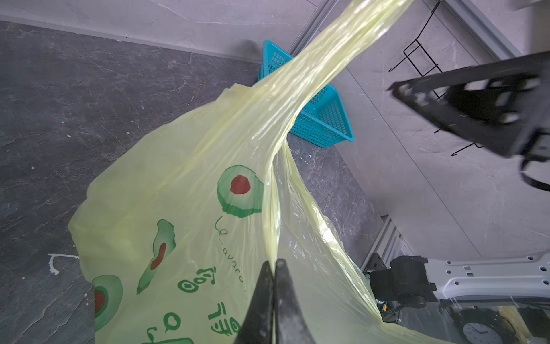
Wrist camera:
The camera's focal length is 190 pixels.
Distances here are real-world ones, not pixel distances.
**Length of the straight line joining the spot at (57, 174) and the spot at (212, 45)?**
49.9 cm.

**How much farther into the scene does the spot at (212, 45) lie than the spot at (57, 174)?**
33.2 cm.

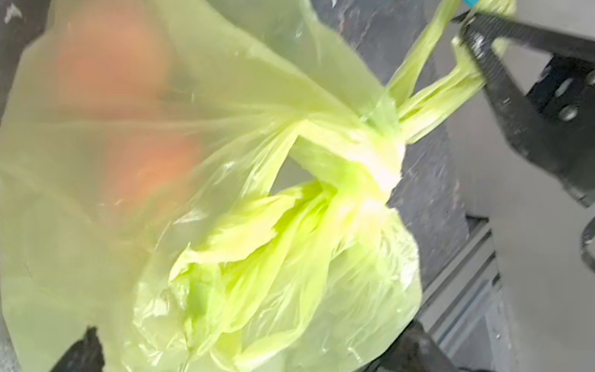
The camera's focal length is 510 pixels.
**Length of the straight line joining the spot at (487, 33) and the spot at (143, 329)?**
20.6 cm.

